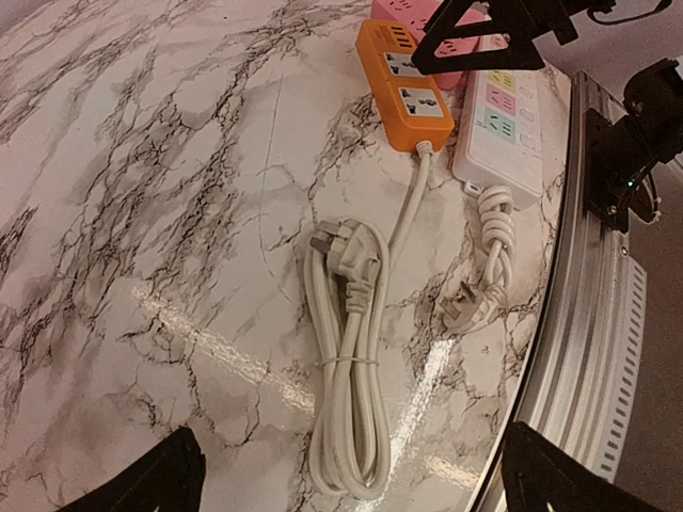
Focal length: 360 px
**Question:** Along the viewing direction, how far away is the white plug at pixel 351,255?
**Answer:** 20.7 cm.

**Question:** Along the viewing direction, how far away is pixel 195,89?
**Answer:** 27.2 cm.

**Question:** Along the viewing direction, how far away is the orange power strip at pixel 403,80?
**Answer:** 28.3 cm.

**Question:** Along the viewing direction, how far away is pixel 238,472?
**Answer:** 18.1 cm.

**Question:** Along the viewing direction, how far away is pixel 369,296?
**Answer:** 21.1 cm.

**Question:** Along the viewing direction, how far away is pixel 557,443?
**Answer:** 22.6 cm.

